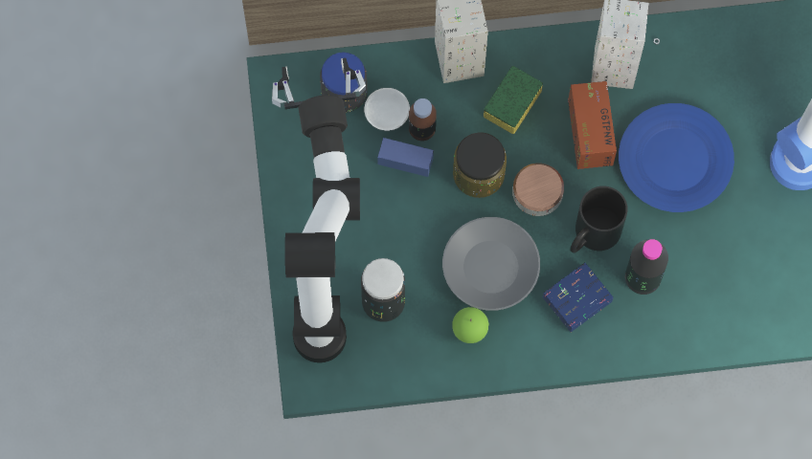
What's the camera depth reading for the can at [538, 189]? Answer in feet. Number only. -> 13.6
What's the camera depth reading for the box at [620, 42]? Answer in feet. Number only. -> 13.3
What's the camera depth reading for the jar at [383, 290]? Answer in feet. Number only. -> 13.1
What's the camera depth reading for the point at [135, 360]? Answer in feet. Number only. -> 16.3
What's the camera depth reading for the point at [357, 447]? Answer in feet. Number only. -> 16.1
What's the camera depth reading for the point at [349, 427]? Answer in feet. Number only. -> 16.1
